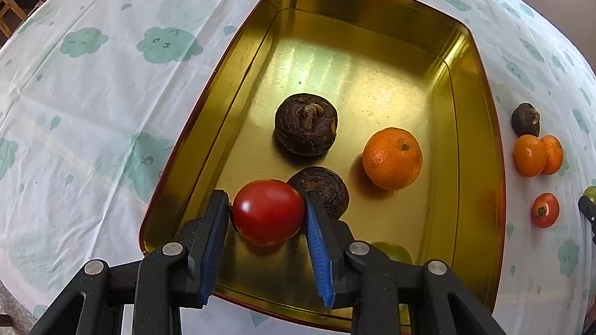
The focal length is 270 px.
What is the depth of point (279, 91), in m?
0.192
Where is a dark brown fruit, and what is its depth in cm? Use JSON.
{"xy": [314, 178], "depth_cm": 13.9}
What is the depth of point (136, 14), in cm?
24.1
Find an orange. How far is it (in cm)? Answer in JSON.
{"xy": [391, 156], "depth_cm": 13.9}
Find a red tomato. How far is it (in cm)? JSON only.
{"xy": [268, 211], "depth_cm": 10.9}
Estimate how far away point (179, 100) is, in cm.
18.7
